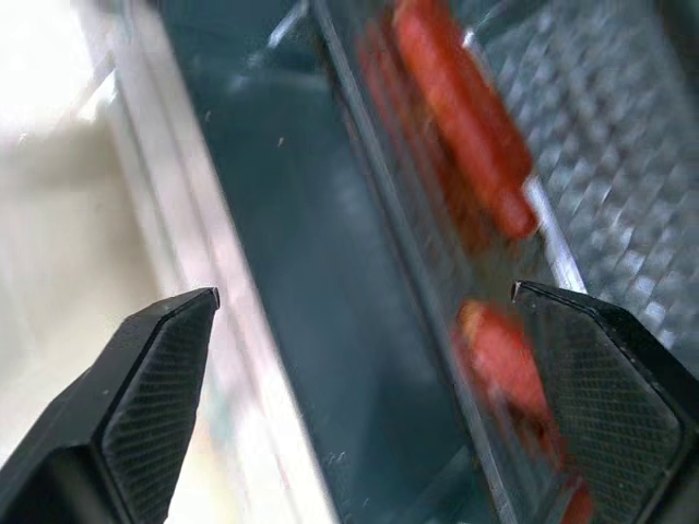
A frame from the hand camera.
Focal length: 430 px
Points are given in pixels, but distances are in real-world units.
Give an estimate of the distance between the point at (643, 238) and the point at (597, 84). Reply in plain English.
=> About 8.2 cm, straight-line.
Which is at less depth: the point at (544, 122) or the point at (514, 174)? Reply in plain English.
=> The point at (514, 174) is closer to the camera.
How far is the point at (544, 385) from where the picture was taken? Reply in plain English.
=> 9.1 cm, roughly.
What depth does the camera see the point at (587, 460) at? Reply in plain English.
=> 7.6 cm from the camera.
depth of the point at (643, 238)
Reply in plain English.
=> Close to 21.7 cm.
